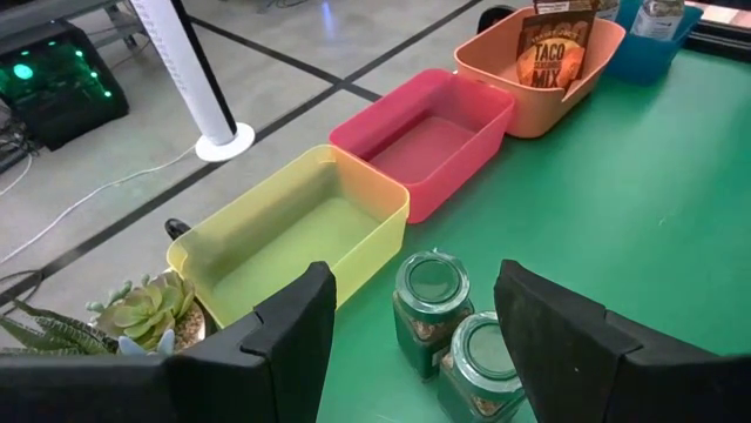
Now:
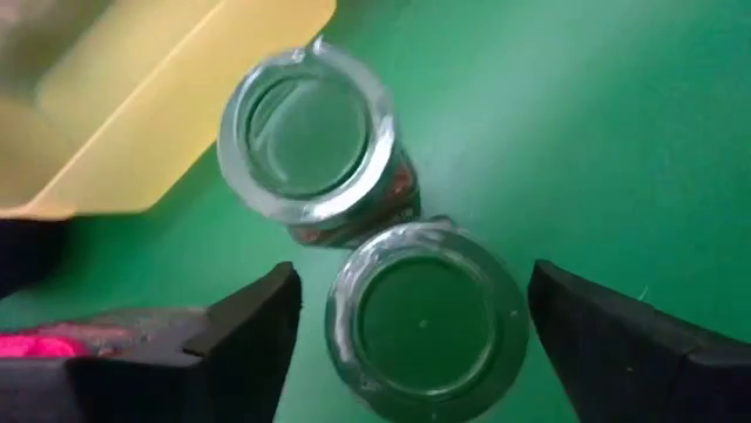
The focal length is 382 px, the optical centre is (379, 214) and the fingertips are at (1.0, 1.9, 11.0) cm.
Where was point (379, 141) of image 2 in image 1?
[463, 288]
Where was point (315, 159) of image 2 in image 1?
[433, 290]
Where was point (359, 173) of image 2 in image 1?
[452, 299]
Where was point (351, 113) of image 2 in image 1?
[452, 275]
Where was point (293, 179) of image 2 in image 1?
[423, 295]
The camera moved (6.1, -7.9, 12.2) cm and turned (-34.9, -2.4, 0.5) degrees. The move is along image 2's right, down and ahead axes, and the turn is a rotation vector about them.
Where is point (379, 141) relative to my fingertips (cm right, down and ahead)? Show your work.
Match in image 1: (463, 288)
Lens distortion: small
With the camera's turn undone = (463, 288) rotated by (34.9, 2.4, -0.5) degrees = (487, 43)
Shift in x = 487 − 379 = 108 px
Pixels from centre = 487 − 379 = 108 px
Depth = (focal length × move right − pixels from centre × move ahead) ÷ shift = (382 × 6.1 − 108 × 12.2) ÷ 108 = (2330.2 − 1317.6) ÷ 108 = 1012.6 ÷ 108 = 9.4 cm
Right of the camera = (x − centre x) × depth ÷ focal length = (379 − 379) × 9.4 ÷ 382 = 0.0 cm
Down from the camera = (y − centre y) × depth ÷ focal length = (141 − 214) × 9.4 ÷ 382 = -1.8 cm
Offset = (right, down, depth) − fingertips = (0.0, -1.8, 9.4) − (1.0, 1.9, 11.0) = (-1.0, -3.7, -1.6) cm
Is that point where the fingertips would close? no
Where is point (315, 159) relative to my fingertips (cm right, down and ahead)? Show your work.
Match in image 1: (433, 290)
Lens distortion: small
With the camera's turn undone = (433, 290) rotated by (34.9, 2.4, -0.5) degrees = (454, 46)
Shift in x = 454 − 315 = 139 px
Pixels from centre = 454 − 379 = 75 px
Depth = (focal length × move right − pixels from centre × move ahead) ÷ shift = (382 × 6.1 − 75 × 12.2) ÷ 139 = (2330.2 − 915) ÷ 139 = 1415.2 ÷ 139 = 10.2 cm
Right of the camera = (x − centre x) × depth ÷ focal length = (315 − 379) × 10.2 ÷ 382 = -1.7 cm
Down from the camera = (y − centre y) × depth ÷ focal length = (159 − 214) × 10.2 ÷ 382 = -1.5 cm
Offset = (right, down, depth) − fingertips = (-1.7, -1.5, 10.2) − (1.0, 1.9, 11.0) = (-2.7, -3.4, -0.8) cm
Is that point where the fingertips would close? no
